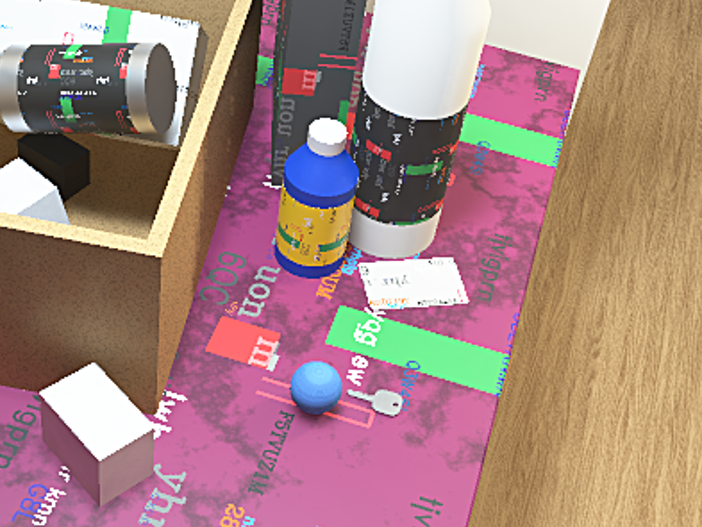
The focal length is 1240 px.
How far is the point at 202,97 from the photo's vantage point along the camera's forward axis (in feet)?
3.023

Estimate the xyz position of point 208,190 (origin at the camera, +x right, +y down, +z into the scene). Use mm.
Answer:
(-113, -58, 972)

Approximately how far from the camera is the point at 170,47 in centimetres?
100.7

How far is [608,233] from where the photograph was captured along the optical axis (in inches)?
86.20

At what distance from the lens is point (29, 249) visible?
2.669ft

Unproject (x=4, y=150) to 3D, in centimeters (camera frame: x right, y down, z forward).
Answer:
(-30.9, -10.0, 109.7)

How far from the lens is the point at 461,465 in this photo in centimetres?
92.8

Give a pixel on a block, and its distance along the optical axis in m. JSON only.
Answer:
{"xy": [97, 433], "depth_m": 0.835}

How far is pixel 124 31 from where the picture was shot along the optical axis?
1008mm

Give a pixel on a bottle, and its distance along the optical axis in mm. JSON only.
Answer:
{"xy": [317, 202], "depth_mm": 980}

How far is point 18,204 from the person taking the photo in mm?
956

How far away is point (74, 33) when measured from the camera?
100.8 centimetres
